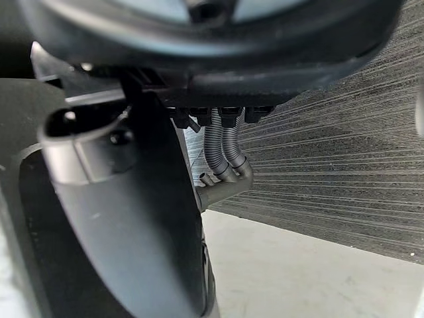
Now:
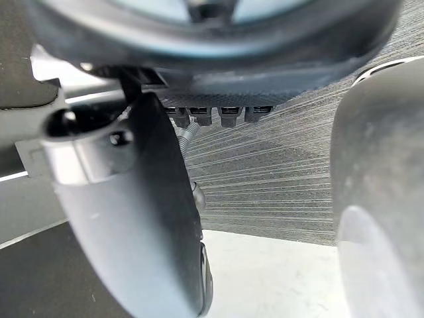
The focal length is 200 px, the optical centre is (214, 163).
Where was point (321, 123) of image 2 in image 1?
[407, 108]
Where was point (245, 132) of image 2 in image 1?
[306, 116]
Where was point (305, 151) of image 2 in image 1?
[381, 141]
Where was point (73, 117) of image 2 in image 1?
on the gripper
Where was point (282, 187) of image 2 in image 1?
[342, 182]
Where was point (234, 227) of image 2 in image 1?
[277, 220]
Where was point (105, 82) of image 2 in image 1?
moved
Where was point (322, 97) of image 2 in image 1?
[414, 75]
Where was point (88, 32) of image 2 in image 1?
on the gripper
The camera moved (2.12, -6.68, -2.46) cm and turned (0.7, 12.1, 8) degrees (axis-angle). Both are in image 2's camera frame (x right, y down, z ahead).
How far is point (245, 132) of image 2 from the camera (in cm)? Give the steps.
In image 1: (306, 116)
Lens distortion: small
With the camera's turn undone = (306, 116) rotated by (-0.7, -12.1, -8) degrees = (252, 113)
Shift in y = 113 - 132 = -19 px
Pixels from centre = 113 - 163 = -50 px
Depth = (focal length × move down - pixels from centre × move ahead) / shift = (200 × (-6.68) - (-50) × (-2.46)) / (-19) = (-1336 - 123) / (-19) = -1459 / (-19) = 76.8 cm
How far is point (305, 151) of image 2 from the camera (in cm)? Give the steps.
In image 1: (381, 141)
Lens distortion: small
With the camera's turn undone = (381, 141) rotated by (-0.7, -12.1, -8) degrees = (316, 129)
Shift in y = 129 - 151 = -22 px
Pixels from centre = 129 - 163 = -34 px
Depth = (focal length × move down - pixels from centre × move ahead) / shift = (200 × (-6.68) - (-34) × (-2.46)) / (-22) = (-1336 - 83.64) / (-22) = -1419.64 / (-22) = 64.5 cm
